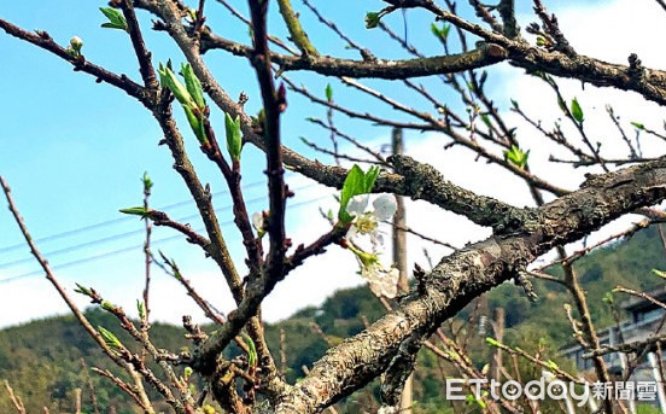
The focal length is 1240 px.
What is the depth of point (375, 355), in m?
0.488
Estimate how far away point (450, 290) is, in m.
0.537
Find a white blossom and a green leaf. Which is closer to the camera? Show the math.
White blossom: at (369, 216), depth: about 49.7 cm
Green leaf: at (356, 188), depth: about 44.3 cm
Comparison: 44.3 < 49.7
Closer: green leaf
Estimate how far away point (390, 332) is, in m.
0.500
